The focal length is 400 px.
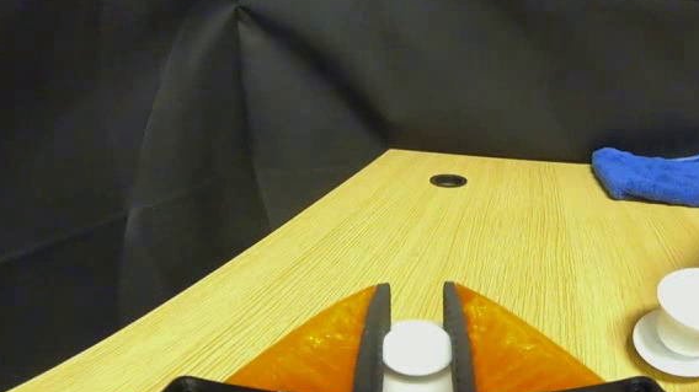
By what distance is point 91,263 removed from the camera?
452mm

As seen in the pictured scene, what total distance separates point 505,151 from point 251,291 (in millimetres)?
528

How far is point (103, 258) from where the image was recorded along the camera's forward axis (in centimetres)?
47.0

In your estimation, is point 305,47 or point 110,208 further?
point 305,47

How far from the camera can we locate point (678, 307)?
0.170m

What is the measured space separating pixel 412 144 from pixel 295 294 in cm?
47.6

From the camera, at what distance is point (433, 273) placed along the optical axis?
350 millimetres

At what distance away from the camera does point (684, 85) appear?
446mm

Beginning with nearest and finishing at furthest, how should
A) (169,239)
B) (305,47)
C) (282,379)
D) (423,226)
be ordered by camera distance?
(282,379)
(423,226)
(169,239)
(305,47)

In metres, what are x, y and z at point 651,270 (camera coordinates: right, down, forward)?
(0.282, 0.099, 0.294)

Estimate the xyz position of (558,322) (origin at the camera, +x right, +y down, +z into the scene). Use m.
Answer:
(0.152, 0.118, 0.259)

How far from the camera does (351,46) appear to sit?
640 mm

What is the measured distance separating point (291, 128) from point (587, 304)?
598mm

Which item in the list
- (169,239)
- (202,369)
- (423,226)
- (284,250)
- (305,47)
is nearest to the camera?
(202,369)

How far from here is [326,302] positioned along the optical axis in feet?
1.005

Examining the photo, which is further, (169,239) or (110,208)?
(169,239)

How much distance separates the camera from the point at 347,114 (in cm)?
71.4

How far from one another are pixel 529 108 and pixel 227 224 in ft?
1.916

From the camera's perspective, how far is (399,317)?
11.31 inches

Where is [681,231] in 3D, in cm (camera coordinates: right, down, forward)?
(38.3, 7.1, 34.5)

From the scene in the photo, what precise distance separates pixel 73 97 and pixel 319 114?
439mm

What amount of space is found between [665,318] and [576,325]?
8.1cm

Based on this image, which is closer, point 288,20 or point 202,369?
point 202,369
